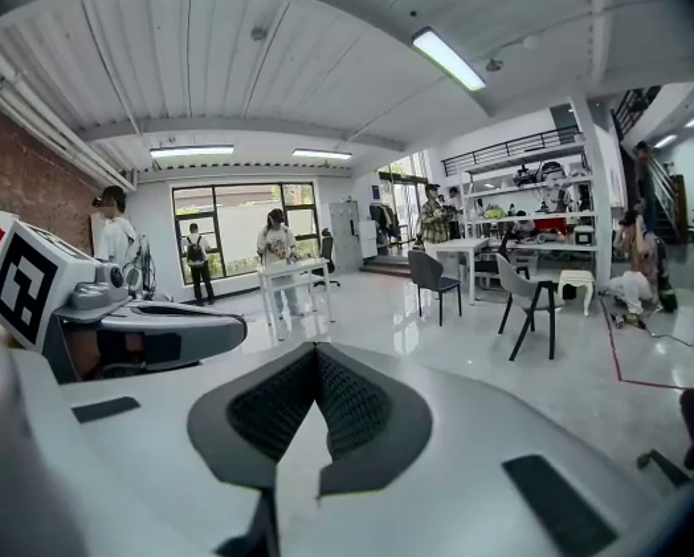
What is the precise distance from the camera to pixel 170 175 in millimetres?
2708

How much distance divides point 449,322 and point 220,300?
401.9 centimetres

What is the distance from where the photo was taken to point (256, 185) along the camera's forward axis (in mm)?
4134

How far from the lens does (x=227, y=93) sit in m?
1.40

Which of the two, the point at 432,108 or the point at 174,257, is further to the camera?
the point at 174,257

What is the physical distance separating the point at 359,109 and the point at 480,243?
8.128 feet

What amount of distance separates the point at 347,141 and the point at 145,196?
415.1 cm

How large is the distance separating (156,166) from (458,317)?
215.29 inches

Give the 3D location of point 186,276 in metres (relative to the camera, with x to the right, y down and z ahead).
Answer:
(-3.360, 0.057, 3.443)

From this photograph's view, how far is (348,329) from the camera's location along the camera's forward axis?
2291 mm

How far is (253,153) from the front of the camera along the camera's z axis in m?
3.11

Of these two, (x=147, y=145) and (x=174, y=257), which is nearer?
(x=147, y=145)

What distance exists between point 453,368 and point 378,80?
3.00 metres

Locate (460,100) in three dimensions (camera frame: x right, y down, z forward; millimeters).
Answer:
(1777, -2503, 2095)

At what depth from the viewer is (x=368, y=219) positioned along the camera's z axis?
557.2 centimetres

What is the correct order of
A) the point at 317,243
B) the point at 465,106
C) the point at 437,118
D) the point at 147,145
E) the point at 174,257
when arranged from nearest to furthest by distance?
the point at 147,145, the point at 465,106, the point at 437,118, the point at 174,257, the point at 317,243

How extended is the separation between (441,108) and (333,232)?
338.2 cm

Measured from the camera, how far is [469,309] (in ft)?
7.62

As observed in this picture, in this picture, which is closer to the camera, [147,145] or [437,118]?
[147,145]

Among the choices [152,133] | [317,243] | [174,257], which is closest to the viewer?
[152,133]

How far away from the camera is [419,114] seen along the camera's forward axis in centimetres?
253.5

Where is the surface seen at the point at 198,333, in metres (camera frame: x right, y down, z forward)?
(-0.105, 0.043, 0.121)

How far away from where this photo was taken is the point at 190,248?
291.5 centimetres
